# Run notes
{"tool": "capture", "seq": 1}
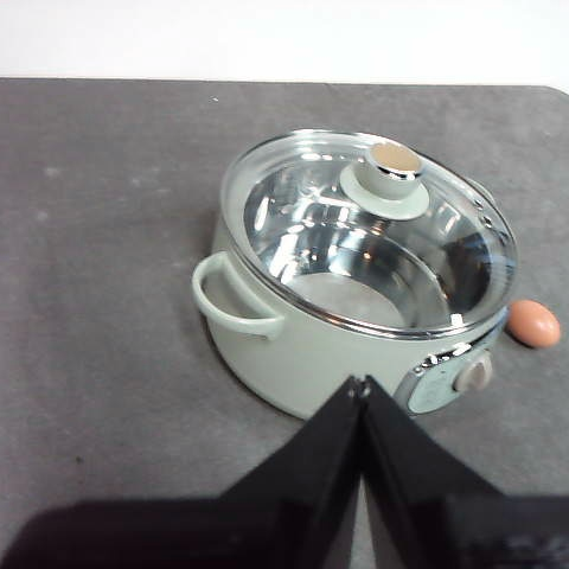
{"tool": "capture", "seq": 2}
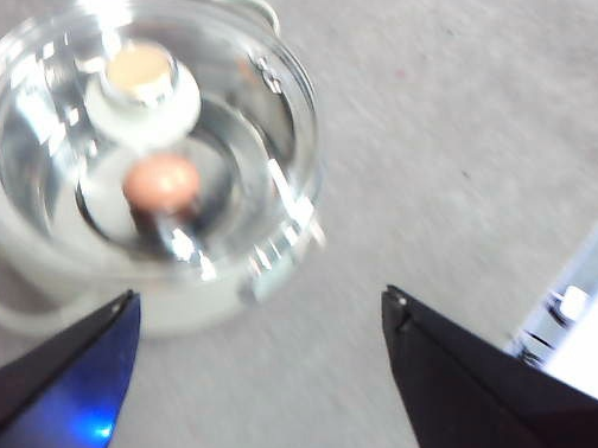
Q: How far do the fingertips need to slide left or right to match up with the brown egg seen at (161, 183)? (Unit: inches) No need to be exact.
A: 2 inches to the left
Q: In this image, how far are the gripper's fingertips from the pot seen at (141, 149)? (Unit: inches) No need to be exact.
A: 8 inches
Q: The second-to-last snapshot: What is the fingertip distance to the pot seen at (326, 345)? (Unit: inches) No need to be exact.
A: 9 inches
